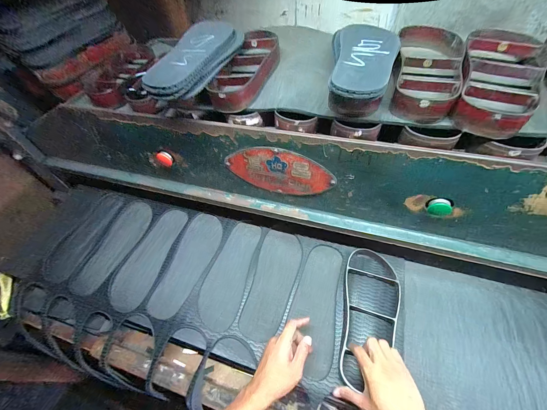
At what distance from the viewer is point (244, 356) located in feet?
1.622

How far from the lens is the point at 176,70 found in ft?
1.371

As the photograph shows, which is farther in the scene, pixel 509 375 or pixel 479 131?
pixel 509 375

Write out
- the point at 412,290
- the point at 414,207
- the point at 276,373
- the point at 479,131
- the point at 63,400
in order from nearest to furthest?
the point at 479,131 < the point at 276,373 < the point at 414,207 < the point at 412,290 < the point at 63,400

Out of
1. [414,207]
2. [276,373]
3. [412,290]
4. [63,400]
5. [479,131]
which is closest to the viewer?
[479,131]

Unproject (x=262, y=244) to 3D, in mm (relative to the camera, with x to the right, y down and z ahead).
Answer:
(-29, 107, 643)

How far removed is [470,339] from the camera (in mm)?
479

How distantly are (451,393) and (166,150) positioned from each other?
75.3cm

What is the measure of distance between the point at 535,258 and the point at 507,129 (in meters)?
0.297

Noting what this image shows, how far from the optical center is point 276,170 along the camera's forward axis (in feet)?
1.646

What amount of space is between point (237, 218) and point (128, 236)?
0.319 metres

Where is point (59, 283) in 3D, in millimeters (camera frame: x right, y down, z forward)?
(-559, 205, 628)

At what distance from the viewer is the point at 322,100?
427mm

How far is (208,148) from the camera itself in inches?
20.35

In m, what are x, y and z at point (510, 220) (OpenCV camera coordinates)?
(0.413, 0.028, 0.419)

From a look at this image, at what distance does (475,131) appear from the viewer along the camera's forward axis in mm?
357

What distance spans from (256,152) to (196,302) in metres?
0.375

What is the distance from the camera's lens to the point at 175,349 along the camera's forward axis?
0.561m

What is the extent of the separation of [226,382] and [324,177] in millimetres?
485

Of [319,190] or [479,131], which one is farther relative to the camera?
[319,190]

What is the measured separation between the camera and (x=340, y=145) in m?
0.410

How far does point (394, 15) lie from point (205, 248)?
1401mm

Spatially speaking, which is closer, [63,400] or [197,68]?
[197,68]
